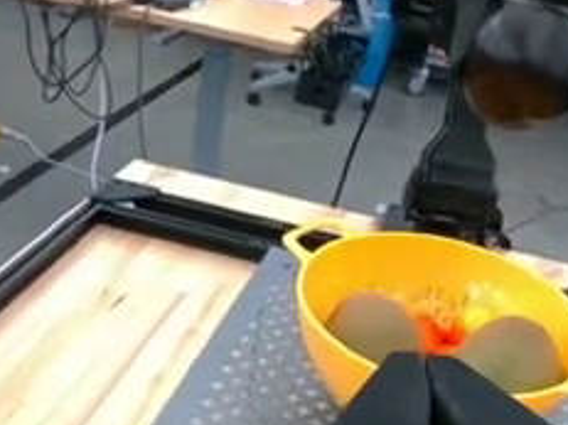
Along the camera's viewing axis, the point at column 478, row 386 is 9.2 centimeters out.
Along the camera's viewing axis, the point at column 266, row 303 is 50.5 centimeters out.
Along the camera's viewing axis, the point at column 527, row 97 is 35.3 centimeters out.
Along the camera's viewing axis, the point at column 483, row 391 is 9.0 centimeters out.
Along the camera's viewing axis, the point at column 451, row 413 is 8.5 centimeters out.
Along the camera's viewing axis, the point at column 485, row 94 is 36.4 centimeters out.
